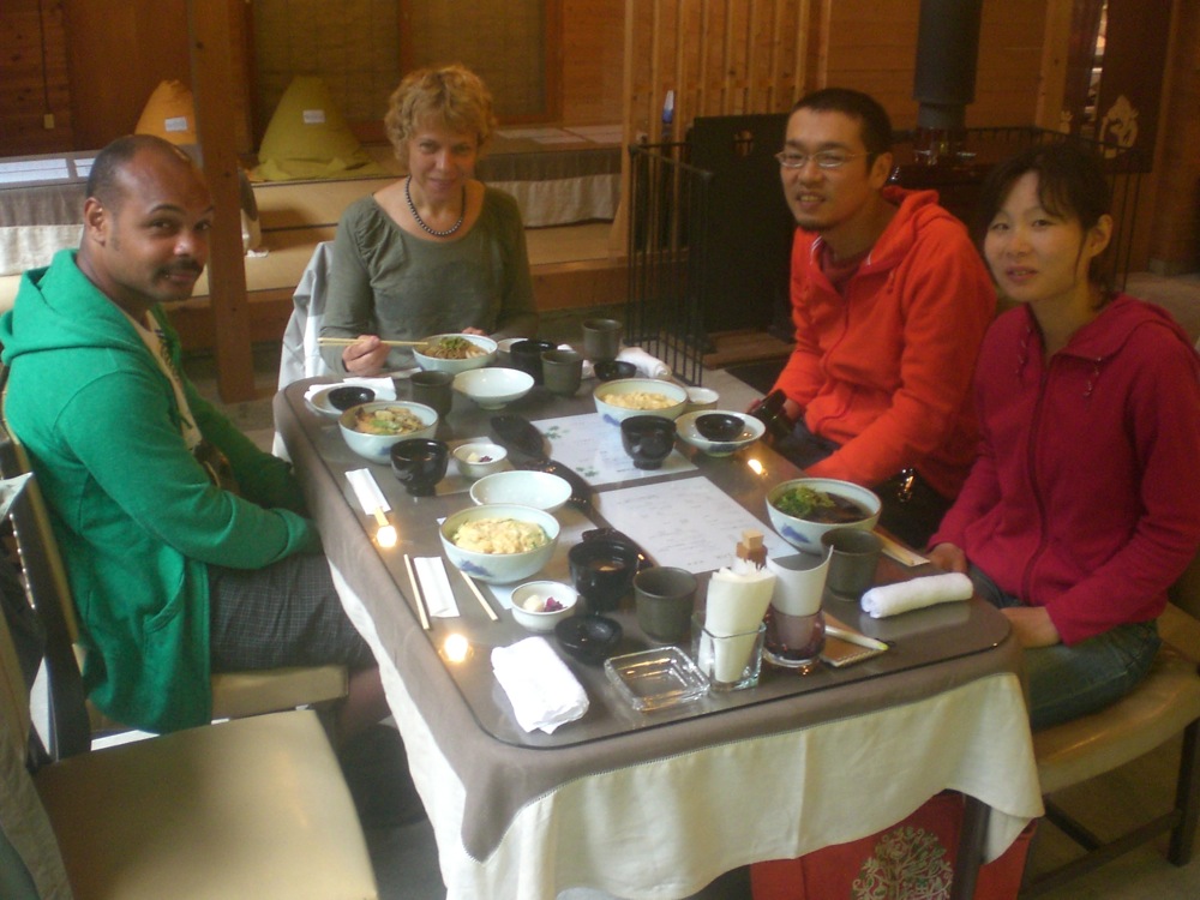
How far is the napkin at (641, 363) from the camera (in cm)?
250.3
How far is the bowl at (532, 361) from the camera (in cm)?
245.2
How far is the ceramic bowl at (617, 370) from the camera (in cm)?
242.7
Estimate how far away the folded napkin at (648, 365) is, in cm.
250.3
